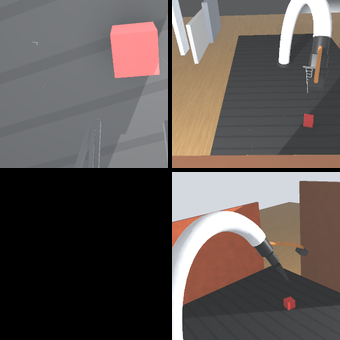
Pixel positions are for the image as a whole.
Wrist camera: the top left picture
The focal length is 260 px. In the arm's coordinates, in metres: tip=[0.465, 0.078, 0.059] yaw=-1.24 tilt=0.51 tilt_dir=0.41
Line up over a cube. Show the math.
Cube: at (135, 50)
Where the gripper would land: (129, 55)
Gap right in the image ≈ 0.005 m
Gap up in the image ≈ 0.006 m
Image right, in the arm's axes = (cos(yaw), sin(yaw)) = (cos(-1.24), sin(-1.24)) = (0.325, -0.946)
Image up, in the arm's axes = (-sin(yaw), cos(yaw)) = (0.946, 0.325)
Move = gap right × image right + gap up × image up = 0.005 × (0.325, -0.946) + 0.006 × (0.946, 0.325) = (0.007, -0.003) m
Target = tip + move = (0.465, 0.078) + (0.007, -0.003) = (0.472, 0.075) m
Length of the move = √(0.007² + (-0.003)²) = 0.008 m
Lined up before the move (within 0.02 m)? 0.008 < 0.02, so yes
